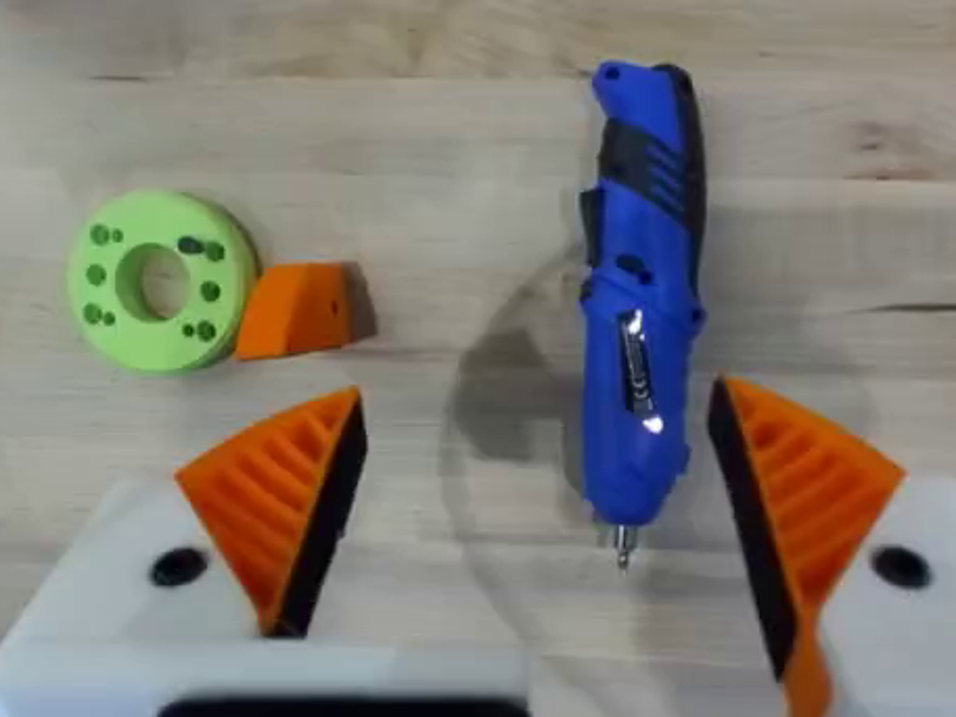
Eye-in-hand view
the blue screwdriver est. width	5.3cm.
the blue screwdriver length	19.7cm.
